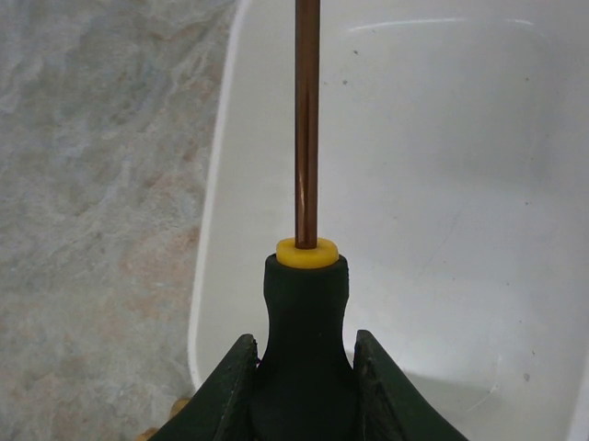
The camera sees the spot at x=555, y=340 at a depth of 17.2 centimeters.
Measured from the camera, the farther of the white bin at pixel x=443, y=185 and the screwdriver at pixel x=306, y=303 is the white bin.
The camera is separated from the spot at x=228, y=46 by 25.1 centimeters.
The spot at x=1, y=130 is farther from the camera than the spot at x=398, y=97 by 17.2 centimeters.
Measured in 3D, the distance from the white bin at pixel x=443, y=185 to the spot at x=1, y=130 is 43.4 centimeters.
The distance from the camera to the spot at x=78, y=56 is 32.0 centimeters.
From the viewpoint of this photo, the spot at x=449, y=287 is 18.9 centimeters away.
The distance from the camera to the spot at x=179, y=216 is 27.0 centimeters.
